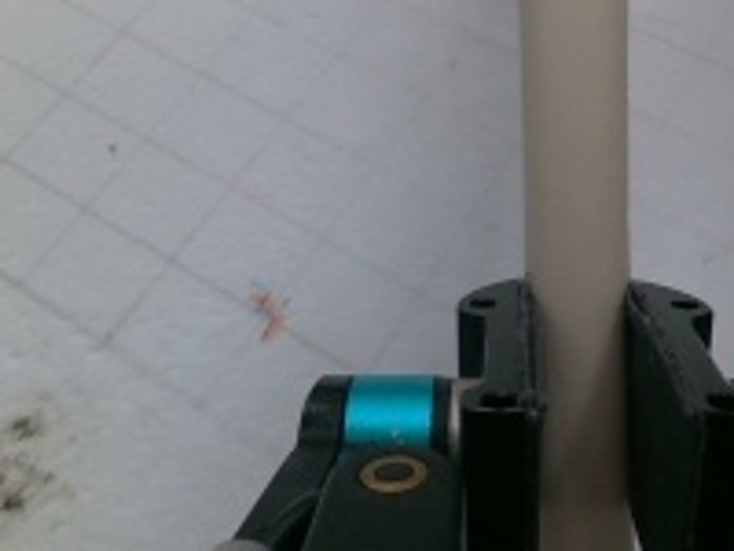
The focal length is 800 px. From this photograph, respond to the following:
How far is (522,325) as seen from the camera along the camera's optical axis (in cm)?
8.7

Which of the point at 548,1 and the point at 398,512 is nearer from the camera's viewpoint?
the point at 398,512

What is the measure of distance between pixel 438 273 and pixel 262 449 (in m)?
0.048

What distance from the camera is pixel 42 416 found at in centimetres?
16.3

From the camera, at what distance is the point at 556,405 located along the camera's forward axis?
93 millimetres

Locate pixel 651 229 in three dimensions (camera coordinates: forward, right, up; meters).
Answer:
(0.155, 0.058, 0.009)

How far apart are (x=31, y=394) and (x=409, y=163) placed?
0.087m

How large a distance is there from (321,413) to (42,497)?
0.097 meters

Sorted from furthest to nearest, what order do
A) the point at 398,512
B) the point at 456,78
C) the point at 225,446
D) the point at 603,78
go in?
1. the point at 456,78
2. the point at 225,446
3. the point at 603,78
4. the point at 398,512

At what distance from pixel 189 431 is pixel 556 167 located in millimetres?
95

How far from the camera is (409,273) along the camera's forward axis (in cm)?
16.1

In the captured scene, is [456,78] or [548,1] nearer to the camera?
[548,1]

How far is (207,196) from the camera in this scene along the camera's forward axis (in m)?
0.177

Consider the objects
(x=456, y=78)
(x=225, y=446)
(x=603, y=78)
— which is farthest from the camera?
(x=456, y=78)

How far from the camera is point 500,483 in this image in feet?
0.238

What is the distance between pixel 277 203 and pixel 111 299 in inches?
1.50

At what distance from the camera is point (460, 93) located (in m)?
0.176

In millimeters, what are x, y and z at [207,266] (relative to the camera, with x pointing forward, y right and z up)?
(170, -31, 2)

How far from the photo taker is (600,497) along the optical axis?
0.092 meters

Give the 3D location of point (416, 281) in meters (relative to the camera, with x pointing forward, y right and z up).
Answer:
(0.160, 0.010, -0.001)

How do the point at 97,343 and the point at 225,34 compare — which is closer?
the point at 97,343

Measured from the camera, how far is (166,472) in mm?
154

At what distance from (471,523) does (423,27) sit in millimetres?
137
